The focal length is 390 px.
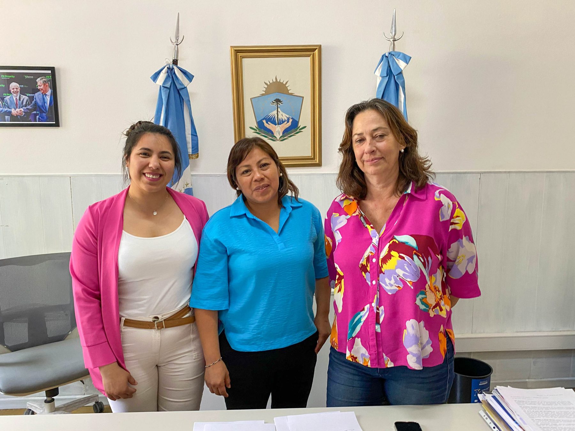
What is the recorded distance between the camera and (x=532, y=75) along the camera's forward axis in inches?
98.8

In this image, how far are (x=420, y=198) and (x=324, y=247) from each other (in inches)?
18.4

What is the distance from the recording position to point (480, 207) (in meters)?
2.58

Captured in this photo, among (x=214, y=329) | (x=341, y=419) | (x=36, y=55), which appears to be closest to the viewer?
(x=341, y=419)

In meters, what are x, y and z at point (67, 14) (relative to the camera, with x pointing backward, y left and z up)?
(-2.38, 1.35, 1.23)

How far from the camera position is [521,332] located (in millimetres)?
2688

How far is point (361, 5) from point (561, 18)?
128 centimetres

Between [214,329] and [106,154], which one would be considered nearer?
[214,329]

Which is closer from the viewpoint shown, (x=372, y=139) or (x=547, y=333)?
(x=372, y=139)

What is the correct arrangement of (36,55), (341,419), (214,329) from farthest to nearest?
1. (36,55)
2. (214,329)
3. (341,419)

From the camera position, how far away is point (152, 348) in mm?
1355

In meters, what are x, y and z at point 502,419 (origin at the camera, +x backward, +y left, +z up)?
(-1.03, -0.57, -0.54)

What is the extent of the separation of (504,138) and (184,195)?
7.02 ft

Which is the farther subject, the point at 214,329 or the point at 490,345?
the point at 490,345

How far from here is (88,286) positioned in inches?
52.3

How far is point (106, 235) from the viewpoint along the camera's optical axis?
1334 millimetres

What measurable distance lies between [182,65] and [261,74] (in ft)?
1.65

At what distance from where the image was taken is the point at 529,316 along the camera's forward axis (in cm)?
269

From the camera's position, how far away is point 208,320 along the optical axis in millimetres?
1370

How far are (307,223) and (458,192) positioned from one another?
5.10 ft

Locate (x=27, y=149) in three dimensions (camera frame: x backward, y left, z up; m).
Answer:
(-2.47, 1.65, 0.42)

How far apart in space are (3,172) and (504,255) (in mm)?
3317

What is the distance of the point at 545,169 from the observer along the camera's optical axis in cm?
258
